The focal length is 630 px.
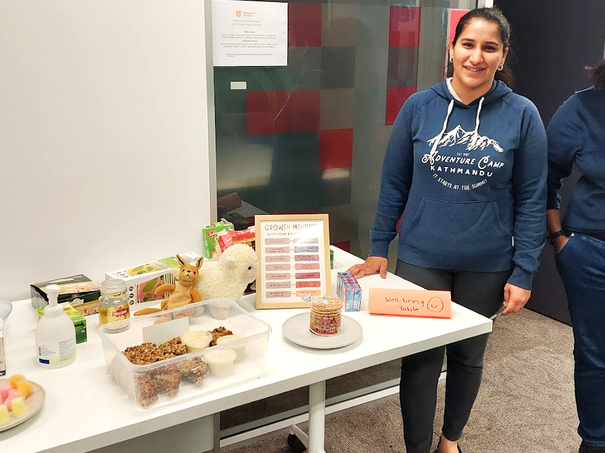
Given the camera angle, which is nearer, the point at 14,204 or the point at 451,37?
the point at 14,204

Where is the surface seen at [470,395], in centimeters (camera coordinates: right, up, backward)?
(57, -57, -216)

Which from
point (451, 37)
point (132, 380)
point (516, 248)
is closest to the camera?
point (132, 380)

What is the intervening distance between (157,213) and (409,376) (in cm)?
97

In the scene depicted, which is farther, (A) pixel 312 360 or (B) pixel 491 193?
(B) pixel 491 193

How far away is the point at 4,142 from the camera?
5.75ft

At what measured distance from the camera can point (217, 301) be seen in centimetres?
166

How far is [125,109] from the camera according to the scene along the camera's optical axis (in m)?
1.92

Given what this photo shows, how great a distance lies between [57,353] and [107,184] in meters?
0.65

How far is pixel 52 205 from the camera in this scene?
1867 mm

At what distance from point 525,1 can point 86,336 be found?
2962mm

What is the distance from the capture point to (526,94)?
11.8ft

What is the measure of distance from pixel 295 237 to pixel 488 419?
1355 mm

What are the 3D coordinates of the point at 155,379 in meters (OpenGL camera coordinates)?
(-0.31, -0.32, -1.31)

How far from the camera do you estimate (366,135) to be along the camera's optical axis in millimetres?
2580

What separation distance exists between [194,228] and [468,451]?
133 cm

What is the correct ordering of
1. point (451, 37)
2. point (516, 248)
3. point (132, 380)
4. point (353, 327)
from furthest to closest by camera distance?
point (451, 37), point (516, 248), point (353, 327), point (132, 380)

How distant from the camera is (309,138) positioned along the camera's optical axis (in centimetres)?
241

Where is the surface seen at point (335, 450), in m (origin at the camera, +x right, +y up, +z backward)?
(0.12, -0.85, -2.41)

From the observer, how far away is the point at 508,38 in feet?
6.08

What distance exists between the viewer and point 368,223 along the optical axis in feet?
8.84

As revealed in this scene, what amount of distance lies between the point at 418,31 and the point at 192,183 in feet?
3.91

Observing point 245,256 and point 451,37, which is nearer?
point 245,256
